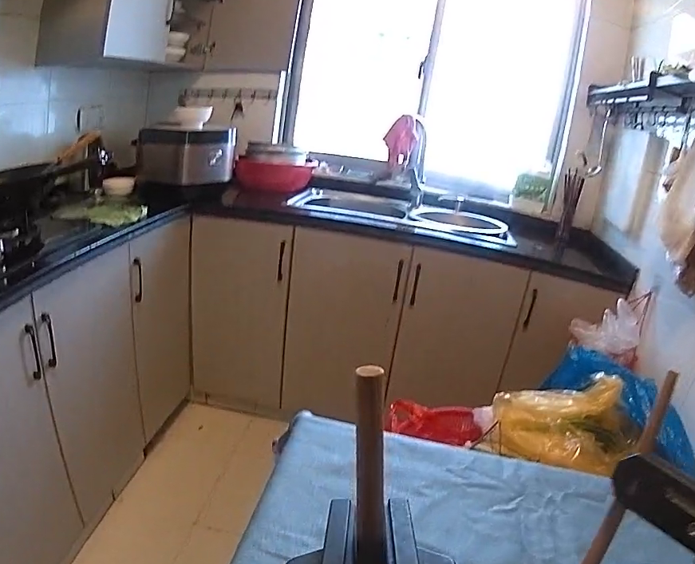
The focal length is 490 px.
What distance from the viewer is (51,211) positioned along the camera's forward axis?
1.262 metres

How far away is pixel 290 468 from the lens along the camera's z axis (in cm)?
52.5

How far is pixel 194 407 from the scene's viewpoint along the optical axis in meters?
1.770

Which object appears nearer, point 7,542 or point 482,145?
point 7,542

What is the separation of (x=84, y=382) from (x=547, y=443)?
1.075 meters

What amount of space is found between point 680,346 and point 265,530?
108.5 centimetres

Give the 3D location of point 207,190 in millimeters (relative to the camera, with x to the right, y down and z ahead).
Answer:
(-454, -314, 1554)

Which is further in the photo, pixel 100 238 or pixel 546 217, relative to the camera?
pixel 546 217

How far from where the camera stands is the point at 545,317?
145.8cm

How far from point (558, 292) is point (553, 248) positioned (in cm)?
21.3

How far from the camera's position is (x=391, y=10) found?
1874mm

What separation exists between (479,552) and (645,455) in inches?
14.65

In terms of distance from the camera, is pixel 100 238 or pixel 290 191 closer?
pixel 100 238

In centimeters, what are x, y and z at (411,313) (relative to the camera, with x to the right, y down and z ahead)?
(20.1, 9.7, 154.3)

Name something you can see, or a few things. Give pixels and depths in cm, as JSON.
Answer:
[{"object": "wooden chopstick", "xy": [371, 483], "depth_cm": 9.6}, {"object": "blue-clothed table", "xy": [495, 523], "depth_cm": 47.8}, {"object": "black counter", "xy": [0, 284], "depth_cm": 79.0}, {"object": "sink", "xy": [412, 215], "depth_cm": 164.9}]

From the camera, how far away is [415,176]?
5.759 feet

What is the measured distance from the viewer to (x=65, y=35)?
3.997 feet

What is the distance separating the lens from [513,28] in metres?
1.772
